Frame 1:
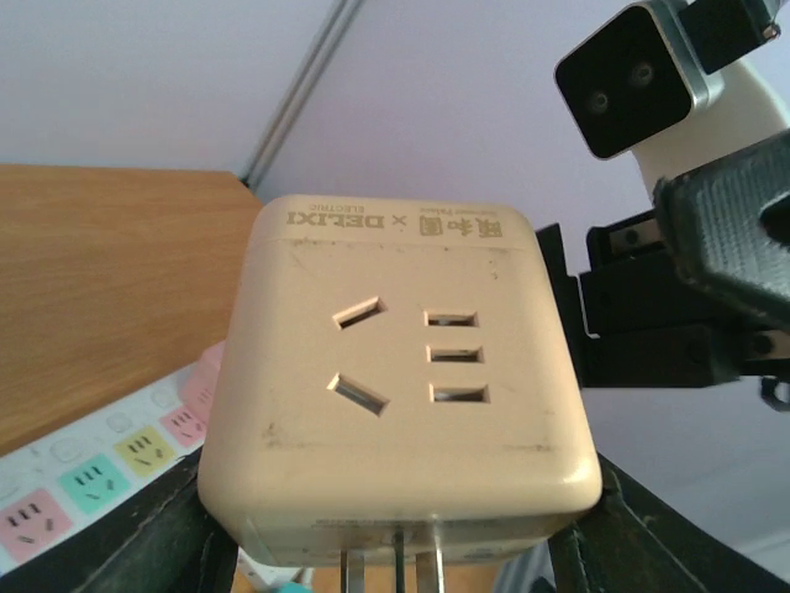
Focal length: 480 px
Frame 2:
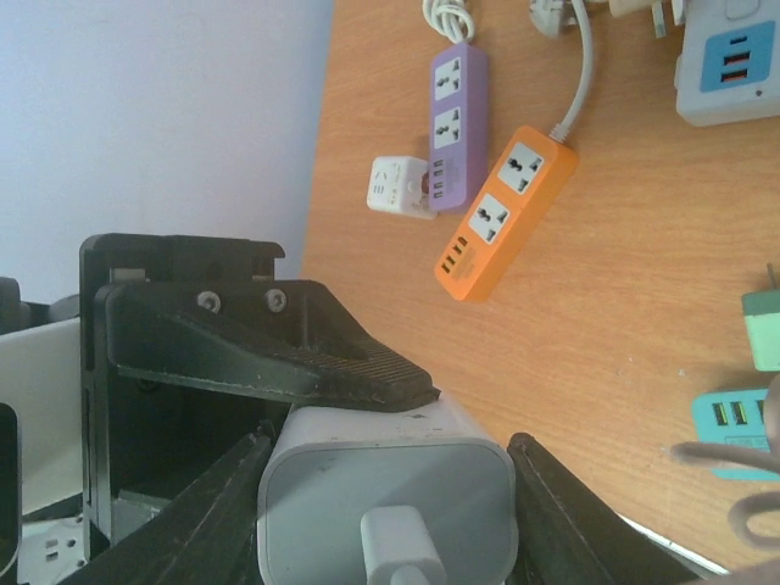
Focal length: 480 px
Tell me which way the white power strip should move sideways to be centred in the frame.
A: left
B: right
A
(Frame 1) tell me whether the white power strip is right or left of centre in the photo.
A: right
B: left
B
